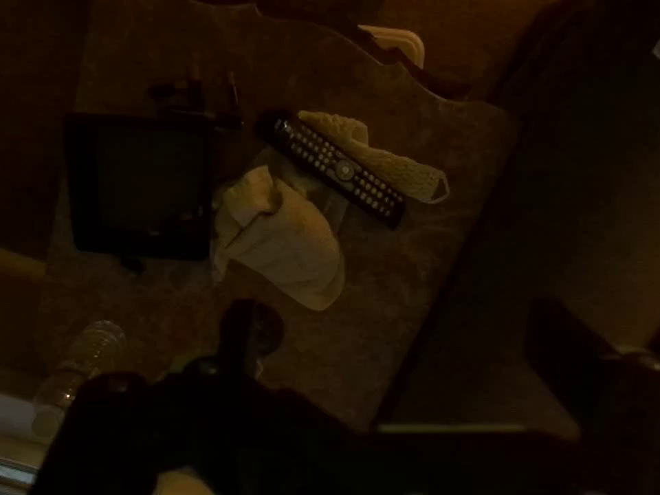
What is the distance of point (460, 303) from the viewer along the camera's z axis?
0.675 metres

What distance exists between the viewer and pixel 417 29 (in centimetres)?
111.7

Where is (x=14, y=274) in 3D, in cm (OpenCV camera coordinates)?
(-81.1, 7.0, 125.1)

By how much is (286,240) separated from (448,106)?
0.844 ft

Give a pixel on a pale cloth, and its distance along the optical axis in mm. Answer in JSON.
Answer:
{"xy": [290, 240], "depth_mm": 629}

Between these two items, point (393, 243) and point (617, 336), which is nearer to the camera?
point (617, 336)

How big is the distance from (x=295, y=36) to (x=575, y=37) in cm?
32.7

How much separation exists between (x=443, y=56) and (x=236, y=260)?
0.734m

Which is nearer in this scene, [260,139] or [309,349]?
[260,139]

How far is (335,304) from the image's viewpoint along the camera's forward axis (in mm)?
724

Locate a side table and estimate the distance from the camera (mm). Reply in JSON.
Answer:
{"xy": [385, 275], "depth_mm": 708}

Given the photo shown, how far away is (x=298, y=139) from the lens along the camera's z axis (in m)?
0.580

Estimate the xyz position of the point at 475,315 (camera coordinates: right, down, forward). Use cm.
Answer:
(18.3, 8.7, 65.1)

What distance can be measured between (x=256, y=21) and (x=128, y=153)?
0.228 meters

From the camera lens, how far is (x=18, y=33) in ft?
3.669

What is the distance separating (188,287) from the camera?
2.318 feet

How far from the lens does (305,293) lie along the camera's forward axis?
0.698 meters

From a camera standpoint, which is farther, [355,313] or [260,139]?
[355,313]

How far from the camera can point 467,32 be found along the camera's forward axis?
44.25 inches

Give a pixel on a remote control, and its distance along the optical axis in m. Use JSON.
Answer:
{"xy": [337, 168], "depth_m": 0.599}
